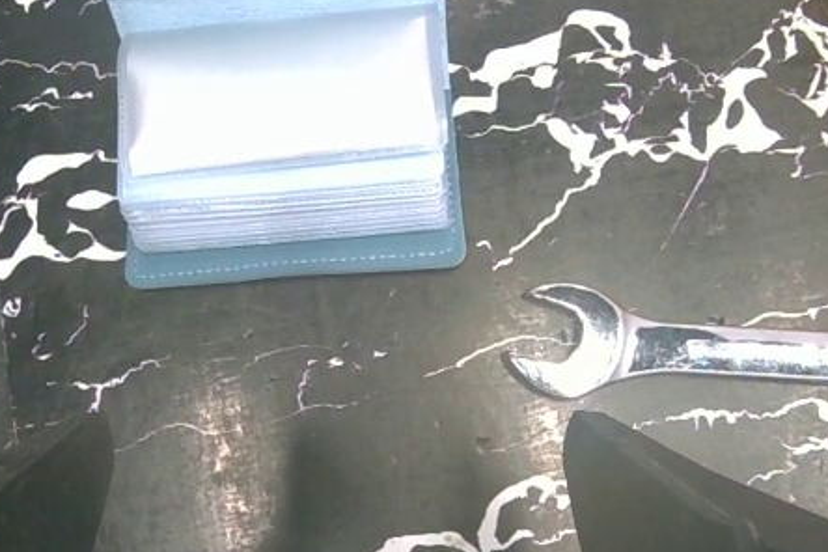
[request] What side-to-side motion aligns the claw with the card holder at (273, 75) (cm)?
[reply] Left 1.2 cm
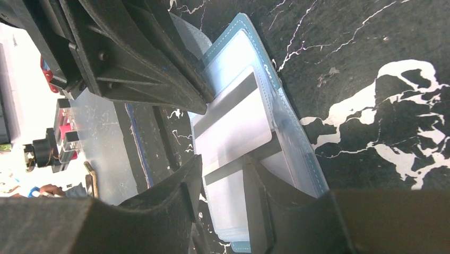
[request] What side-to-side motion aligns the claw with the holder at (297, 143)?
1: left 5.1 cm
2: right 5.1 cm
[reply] 2
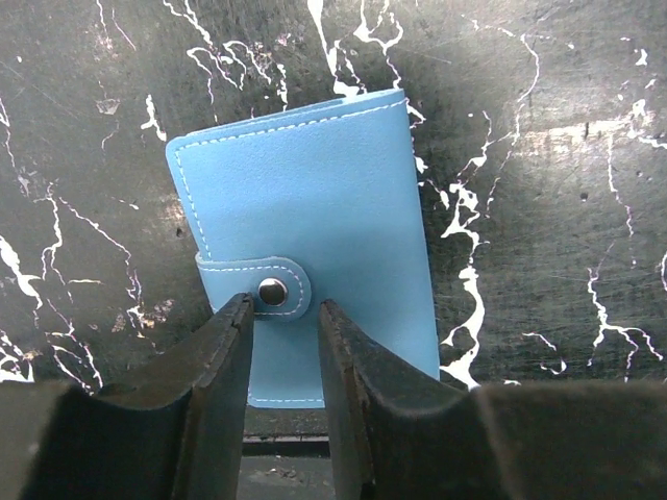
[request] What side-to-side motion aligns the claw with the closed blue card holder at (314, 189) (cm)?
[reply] Right 0.9 cm
